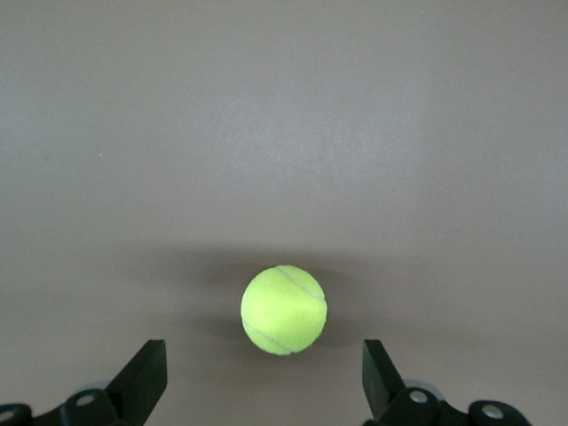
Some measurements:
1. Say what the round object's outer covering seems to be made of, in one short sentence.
It seems to be covered in fuzzy felt.
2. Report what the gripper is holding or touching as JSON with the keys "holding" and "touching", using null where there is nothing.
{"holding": null, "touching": null}
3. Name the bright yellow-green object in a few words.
A tennis ball.
4. Which is the more faraway one, the spot at [530, 271] or the spot at [312, 322]?
the spot at [530, 271]
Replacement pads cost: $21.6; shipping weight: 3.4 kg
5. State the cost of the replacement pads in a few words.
$21.6
6. Give me the depth of the ball @ [284, 310]. A rough figure will do.
roughly 25 centimetres
